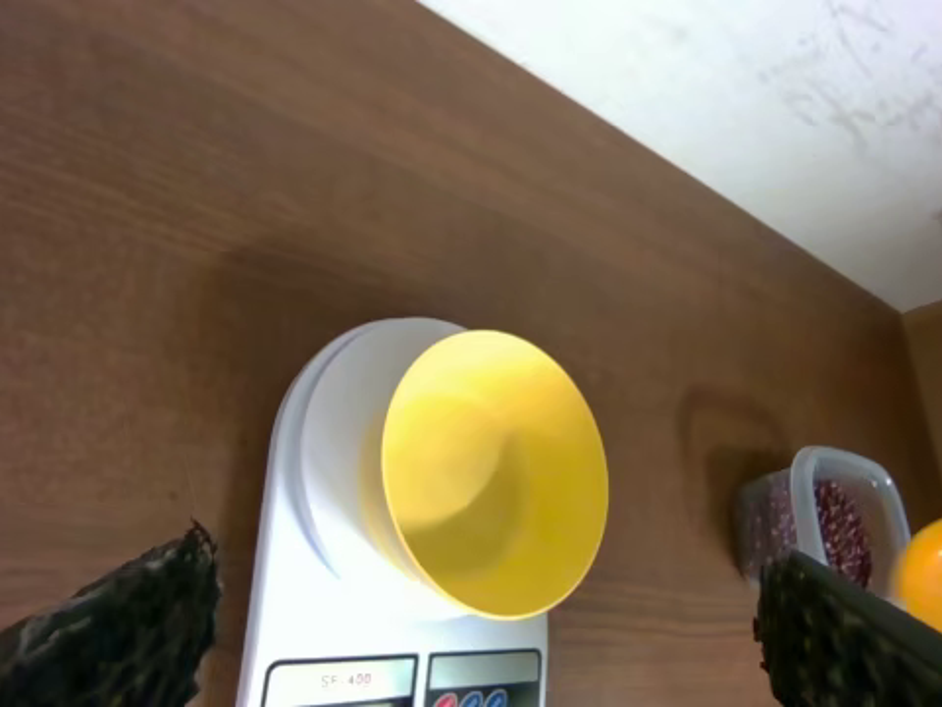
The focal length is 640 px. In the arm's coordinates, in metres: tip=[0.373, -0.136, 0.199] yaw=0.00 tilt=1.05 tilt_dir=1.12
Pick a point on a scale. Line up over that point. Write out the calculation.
Scale: pixel (356, 637)
Where the gripper would land: (169, 620)
Gap right in the image ≈ 0.070 m
Gap up in the image ≈ -0.004 m
Image right, in the arm's axes = (cos(yaw), sin(yaw)) = (cos(0.00), sin(0.00)) = (1.000, 0.000)
Image up, in the arm's axes = (-sin(yaw), cos(yaw)) = (0.000, 1.000)
Move = gap right · image right + gap up · image up = 0.070 · (1.000, 0.000) + (-0.004) · (0.000, 1.000) = (0.070, -0.004) m
New position = tip + move = (0.373, -0.136) + (0.070, -0.004) = (0.443, -0.140) m
Distance to move = √(0.070² + (-0.004)²) = 0.070 m
Already lined up (within 0.02 m)? 0.070 ≥ 0.02, so no
